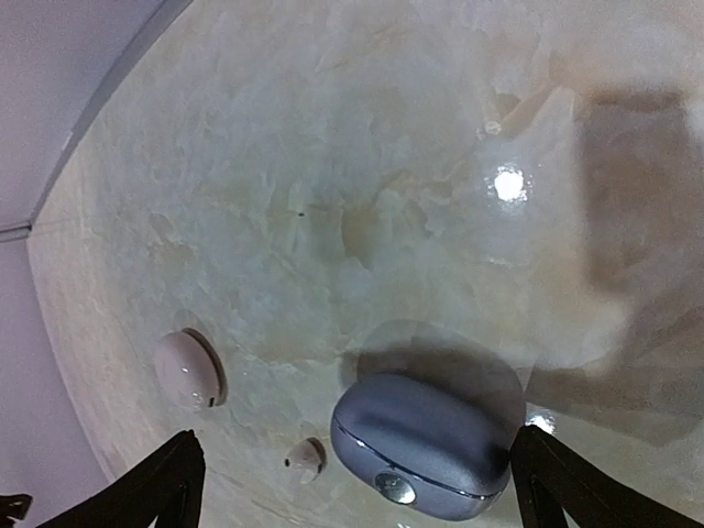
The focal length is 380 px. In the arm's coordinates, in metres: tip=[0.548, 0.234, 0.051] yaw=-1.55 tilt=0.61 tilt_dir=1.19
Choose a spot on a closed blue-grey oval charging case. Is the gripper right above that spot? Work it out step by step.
Closed blue-grey oval charging case: at (424, 437)
Where the gripper would land: (380, 432)
Offset right in the picture ≈ 0.013 m
Offset up in the picture ≈ 0.002 m
Picture right, in the arm's axes = (cos(yaw), sin(yaw)) = (cos(-1.55), sin(-1.55)) = (0.021, -1.000)
Picture up, in the arm's axes = (-sin(yaw), cos(yaw)) = (1.000, 0.021)
Move = offset right * picture right + offset up * picture up = 0.013 * (0.021, -1.000) + 0.002 * (1.000, 0.021) = (0.002, -0.013) m
Target = tip + move = (0.548, 0.234) + (0.002, -0.013) = (0.550, 0.221) m
Distance to move = sqrt(0.002^2 + (-0.013)^2) = 0.013 m
Lined up (within 0.02 m)? 0.013 < 0.02, so yes
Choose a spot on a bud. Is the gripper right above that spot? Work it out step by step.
Bud: at (303, 458)
Where the gripper would land: (380, 432)
Offset right in the picture ≈ -0.053 m
Offset up in the picture ≈ -0.051 m
Picture right, in the arm's axes = (cos(yaw), sin(yaw)) = (cos(-1.55), sin(-1.55)) = (0.021, -1.000)
Picture up, in the arm's axes = (-sin(yaw), cos(yaw)) = (1.000, 0.021)
Move = offset right * picture right + offset up * picture up = -0.053 * (0.021, -1.000) + (-0.051) * (1.000, 0.021) = (-0.052, 0.052) m
Target = tip + move = (0.548, 0.234) + (-0.052, 0.052) = (0.496, 0.286) m
Distance to move = sqrt((-0.052)^2 + 0.052^2) = 0.074 m
Lined up (within 0.02 m)? 0.074 >= 0.02, so no
